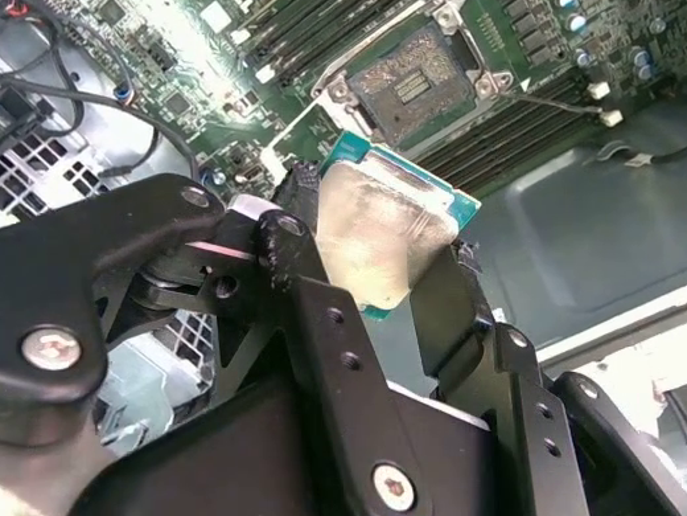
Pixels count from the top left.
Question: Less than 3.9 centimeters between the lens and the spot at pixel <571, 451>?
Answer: no

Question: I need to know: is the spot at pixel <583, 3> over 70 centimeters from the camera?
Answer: no

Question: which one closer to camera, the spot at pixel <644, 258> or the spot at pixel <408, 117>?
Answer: the spot at pixel <644, 258>

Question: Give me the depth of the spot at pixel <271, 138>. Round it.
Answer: 33 centimeters

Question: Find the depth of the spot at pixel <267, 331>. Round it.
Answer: 9 centimeters

